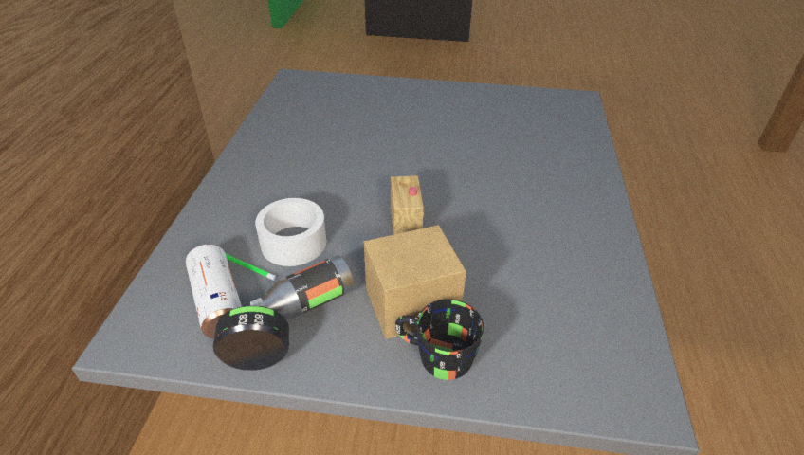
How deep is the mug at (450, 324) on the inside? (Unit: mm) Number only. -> 59
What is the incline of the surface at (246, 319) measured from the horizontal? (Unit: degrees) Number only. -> 2
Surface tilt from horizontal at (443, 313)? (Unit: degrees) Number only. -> 85
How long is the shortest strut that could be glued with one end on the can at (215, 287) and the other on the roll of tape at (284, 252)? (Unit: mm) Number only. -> 51
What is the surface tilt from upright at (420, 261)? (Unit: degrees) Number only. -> 90
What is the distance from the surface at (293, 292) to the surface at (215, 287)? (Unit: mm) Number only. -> 98
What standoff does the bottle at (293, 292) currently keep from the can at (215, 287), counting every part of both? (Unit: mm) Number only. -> 11
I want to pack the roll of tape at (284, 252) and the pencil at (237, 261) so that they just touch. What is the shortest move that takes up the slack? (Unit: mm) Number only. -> 21
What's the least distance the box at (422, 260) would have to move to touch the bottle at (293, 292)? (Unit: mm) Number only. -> 19
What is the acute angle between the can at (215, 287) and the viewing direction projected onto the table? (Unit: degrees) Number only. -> 25
